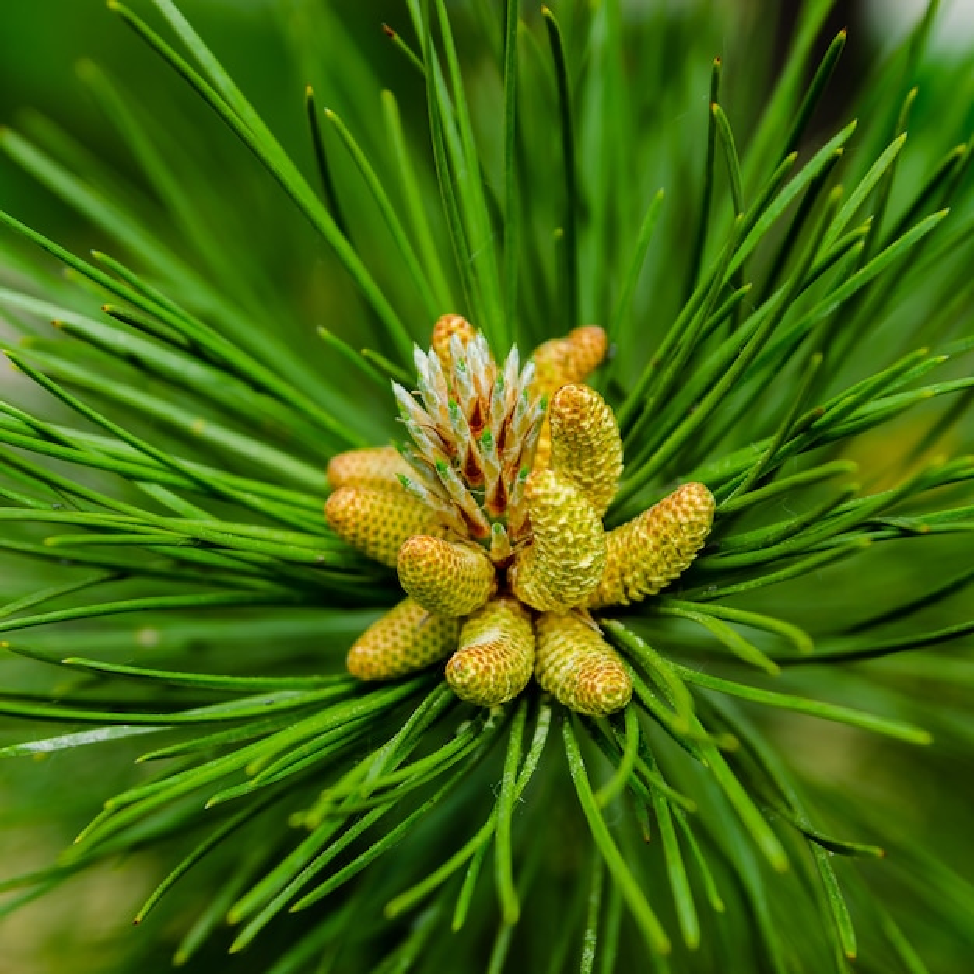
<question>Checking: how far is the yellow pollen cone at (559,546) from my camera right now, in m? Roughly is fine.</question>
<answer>The depth is 0.16 meters.</answer>
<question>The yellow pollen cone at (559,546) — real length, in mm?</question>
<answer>Estimated 14 millimeters.</answer>
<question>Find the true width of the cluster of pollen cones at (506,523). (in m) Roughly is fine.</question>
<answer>Around 0.04 meters across.</answer>
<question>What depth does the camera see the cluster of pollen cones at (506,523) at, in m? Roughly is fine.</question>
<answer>Close to 0.18 meters.</answer>
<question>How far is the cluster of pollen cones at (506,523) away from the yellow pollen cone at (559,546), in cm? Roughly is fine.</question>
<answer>About 2 centimeters.</answer>
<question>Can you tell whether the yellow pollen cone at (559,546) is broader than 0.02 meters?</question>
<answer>no</answer>
